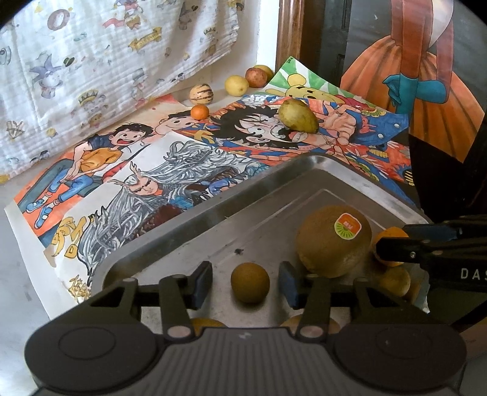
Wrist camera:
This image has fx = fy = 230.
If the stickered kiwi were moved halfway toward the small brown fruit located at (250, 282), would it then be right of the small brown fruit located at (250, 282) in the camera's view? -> Yes.
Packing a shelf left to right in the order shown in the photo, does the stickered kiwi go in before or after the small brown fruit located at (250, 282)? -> After.
